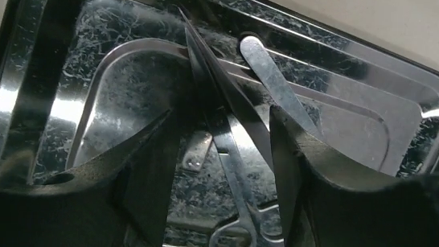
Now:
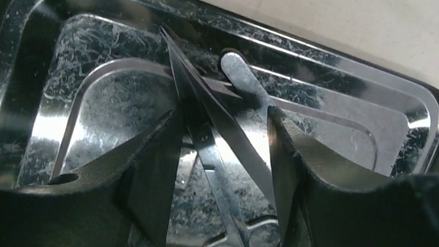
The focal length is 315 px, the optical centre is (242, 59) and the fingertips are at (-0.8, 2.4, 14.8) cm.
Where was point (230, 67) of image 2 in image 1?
[249, 51]
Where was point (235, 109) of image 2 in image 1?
[252, 93]
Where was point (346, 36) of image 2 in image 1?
[365, 23]
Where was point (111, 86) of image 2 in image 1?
[130, 66]
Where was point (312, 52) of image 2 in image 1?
[331, 38]
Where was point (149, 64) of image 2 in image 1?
[168, 45]
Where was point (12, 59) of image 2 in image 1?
[33, 36]
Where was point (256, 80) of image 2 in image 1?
[274, 65]
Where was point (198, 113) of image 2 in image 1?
[213, 97]
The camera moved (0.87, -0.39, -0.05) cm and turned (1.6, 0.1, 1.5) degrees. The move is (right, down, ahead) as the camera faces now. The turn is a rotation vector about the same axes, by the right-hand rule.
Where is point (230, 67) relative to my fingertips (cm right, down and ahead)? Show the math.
Match in image 1: (249, 51)
Lens distortion: small
Corrected for the turn = (249, 51) rotated by (-1.6, -0.1, -1.5) degrees = (248, 60)
Parallax in x = 248 - 230 = 18 px
Pixels from centre = 248 - 242 = 6 px
Depth = (focal length · move right - pixels from centre · move ahead) / parallax = (315 · 0.87 - 6 · (-0.05)) / 18 = (274.05 - (-0.3)) / 18 = 274.35 / 18 = 15.2 cm
Right of the camera = (x - centre x) · depth / focal length = (230 - 242) · 15.2 / 315 = -0.6 cm
Down from the camera = (y - centre y) · depth / focal length = (67 - 59) · 15.2 / 315 = 0.4 cm
Offset = (right, down, depth) - fingertips = (-0.6, 0.4, 15.2) - (-0.8, 2.4, 14.8) = (0.2, -2.0, 0.4) cm
Would the fingertips close on that exact spot? no
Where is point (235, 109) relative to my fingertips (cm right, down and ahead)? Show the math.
Match in image 1: (252, 93)
Lens distortion: small
Corrected for the turn = (252, 93) rotated by (-1.6, -0.1, -1.5) degrees = (252, 102)
Parallax in x = 252 - 235 = 17 px
Pixels from centre = 252 - 242 = 10 px
Depth = (focal length · move right - pixels from centre · move ahead) / parallax = (315 · 0.87 - 10 · (-0.05)) / 17 = (274.05 - (-0.5)) / 17 = 274.55 / 17 = 16.2 cm
Right of the camera = (x - centre x) · depth / focal length = (235 - 242) · 16.2 / 315 = -0.4 cm
Down from the camera = (y - centre y) · depth / focal length = (109 - 59) · 16.2 / 315 = 2.6 cm
Offset = (right, down, depth) - fingertips = (-0.4, 2.6, 16.2) - (-0.8, 2.4, 14.8) = (0.4, 0.2, 1.4) cm
Would the fingertips close on that exact spot? maybe
